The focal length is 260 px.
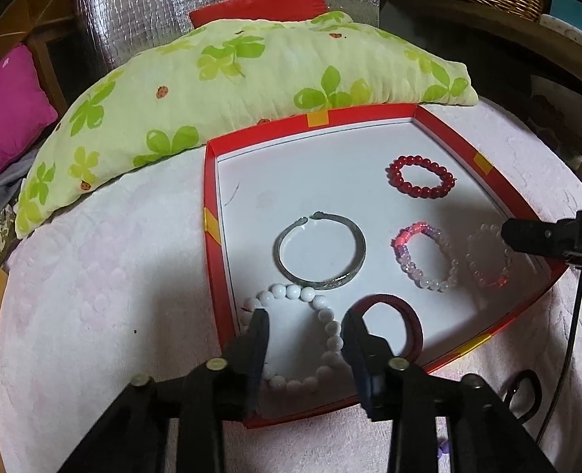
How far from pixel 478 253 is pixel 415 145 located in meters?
0.15

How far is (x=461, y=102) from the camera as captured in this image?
0.35 metres

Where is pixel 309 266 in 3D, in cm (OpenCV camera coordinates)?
(1.3, 2.1, 17.4)

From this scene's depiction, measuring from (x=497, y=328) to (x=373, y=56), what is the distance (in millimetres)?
366

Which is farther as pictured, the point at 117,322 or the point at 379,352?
the point at 117,322

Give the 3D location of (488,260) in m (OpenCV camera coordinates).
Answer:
(0.155, 0.017, 0.159)

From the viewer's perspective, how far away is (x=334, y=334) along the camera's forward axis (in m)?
0.14

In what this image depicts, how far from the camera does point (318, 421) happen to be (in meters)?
0.12

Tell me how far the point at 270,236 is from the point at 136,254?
0.433 ft

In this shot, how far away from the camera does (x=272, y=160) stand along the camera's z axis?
0.835 feet

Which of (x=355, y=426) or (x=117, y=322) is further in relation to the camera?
(x=117, y=322)

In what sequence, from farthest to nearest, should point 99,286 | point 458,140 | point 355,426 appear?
point 458,140
point 99,286
point 355,426

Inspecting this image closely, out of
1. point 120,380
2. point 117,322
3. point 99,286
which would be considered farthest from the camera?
point 99,286

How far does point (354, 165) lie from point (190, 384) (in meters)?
0.23

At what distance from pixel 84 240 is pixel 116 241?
0.07m

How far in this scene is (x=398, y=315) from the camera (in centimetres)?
14.4

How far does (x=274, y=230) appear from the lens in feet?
0.65

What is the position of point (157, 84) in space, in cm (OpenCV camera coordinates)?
(-18.1, -20.5, 26.8)

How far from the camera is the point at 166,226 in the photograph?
22.8cm

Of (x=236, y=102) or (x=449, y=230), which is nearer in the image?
(x=449, y=230)

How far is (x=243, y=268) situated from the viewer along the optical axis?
18.0 centimetres

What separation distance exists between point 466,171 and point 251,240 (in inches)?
9.12

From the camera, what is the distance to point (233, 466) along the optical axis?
0.337 feet
